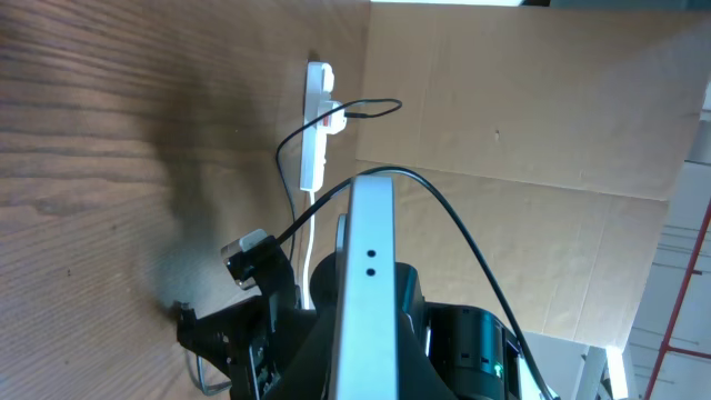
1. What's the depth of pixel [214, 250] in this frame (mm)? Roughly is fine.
Estimated at 377 millimeters.
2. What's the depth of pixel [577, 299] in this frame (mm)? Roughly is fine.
Estimated at 948 millimeters.
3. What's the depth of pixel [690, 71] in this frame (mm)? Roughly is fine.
Estimated at 778 millimeters.
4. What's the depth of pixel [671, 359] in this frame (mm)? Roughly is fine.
Estimated at 2915 millimeters.
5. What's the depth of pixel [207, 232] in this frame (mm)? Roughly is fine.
Estimated at 359 millimeters.
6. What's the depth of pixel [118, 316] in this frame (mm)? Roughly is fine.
Estimated at 262 millimeters.
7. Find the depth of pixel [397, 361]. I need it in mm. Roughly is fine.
65 millimeters, roughly.
